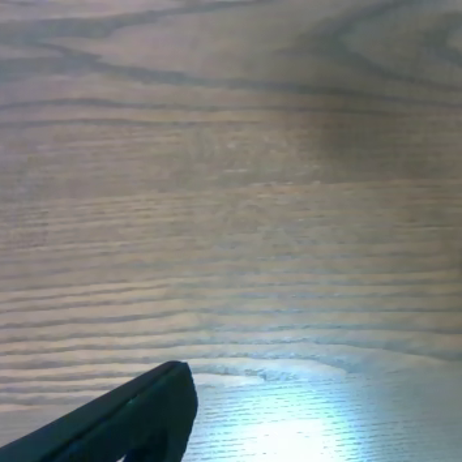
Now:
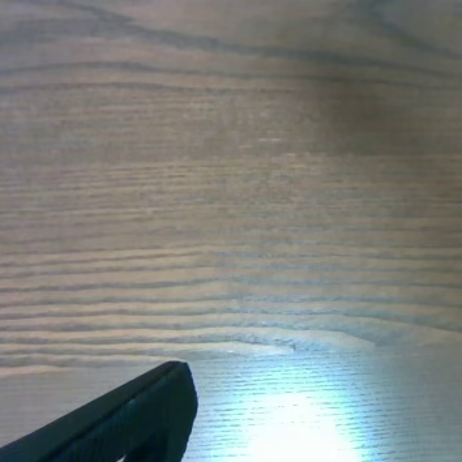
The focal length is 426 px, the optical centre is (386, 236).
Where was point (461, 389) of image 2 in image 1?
[434, 414]
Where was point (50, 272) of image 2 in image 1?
[16, 309]
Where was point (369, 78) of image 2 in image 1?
[335, 107]
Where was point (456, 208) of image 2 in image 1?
[424, 232]
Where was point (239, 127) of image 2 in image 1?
[206, 159]
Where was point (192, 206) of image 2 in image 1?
[160, 239]
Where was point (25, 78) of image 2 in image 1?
out of view
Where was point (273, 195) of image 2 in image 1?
[241, 225]
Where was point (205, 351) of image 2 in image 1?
hidden
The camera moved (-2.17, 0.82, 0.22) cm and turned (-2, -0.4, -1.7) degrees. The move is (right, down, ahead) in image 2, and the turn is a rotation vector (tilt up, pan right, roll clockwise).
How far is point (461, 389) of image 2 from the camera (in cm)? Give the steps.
Match in image 1: (434, 414)
Lens distortion: small
With the camera's turn undone = (434, 414) rotated by (2, 0.4, 1.7) degrees = (431, 398)
Disparity in x = 431 - 461 = -30 px
Pixels from centre = 431 - 386 = 45 px
Depth = (focal length * move right - pixels from centre * move ahead) / disparity = (426 * (-2.17) - 45 * 0.22) / (-30) = (-924.42 - 9.9) / (-30) = -934.32 / (-30) = 31.1 cm
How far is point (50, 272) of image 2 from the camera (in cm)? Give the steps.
Match in image 1: (16, 309)
Lens distortion: too large to triangulate
Depth by eye ~ 29.2 cm
